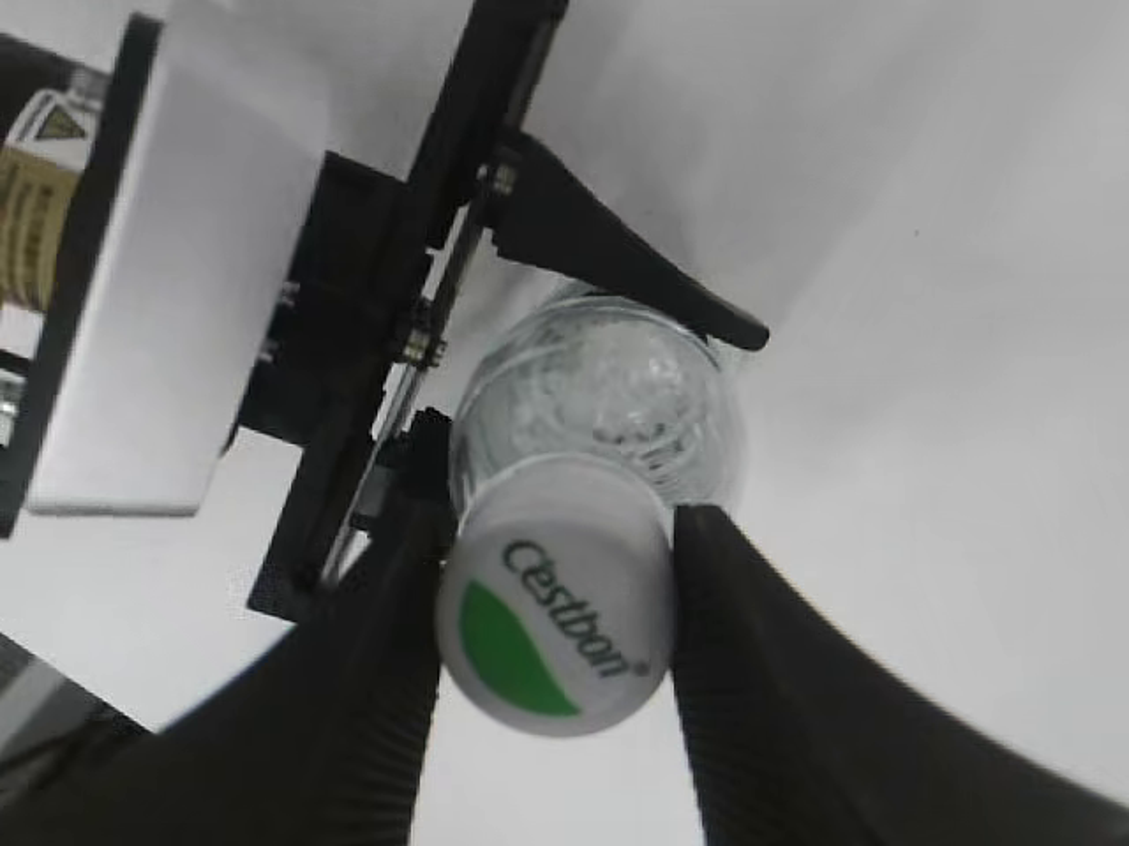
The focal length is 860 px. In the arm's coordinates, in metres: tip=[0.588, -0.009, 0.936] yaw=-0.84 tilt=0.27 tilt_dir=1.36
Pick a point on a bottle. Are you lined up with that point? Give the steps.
Bottle: at (577, 594)
Where the gripper would land: (560, 572)
Gap right in the image ≈ 0.005 m
Gap up in the image ≈ 0.005 m, after correcting for the viewing angle (in raw pixels, the point is below the landing spot)
Image right, in the arm's axes = (cos(yaw), sin(yaw)) = (cos(-0.84), sin(-0.84)) = (0.667, -0.745)
Image up, in the arm's axes = (-sin(yaw), cos(yaw)) = (0.745, 0.667)
Move = gap right × image right + gap up × image up = 0.005 × (0.667, -0.745) + 0.005 × (0.745, 0.667) = (0.007, 0.000) m
New position = tip + move = (0.588, -0.009) + (0.007, 0.000) = (0.595, -0.009) m
Distance to move = √(0.007² + 0.000²) = 0.007 m
Lined up (within 0.02 m)? 0.007 < 0.02, so yes
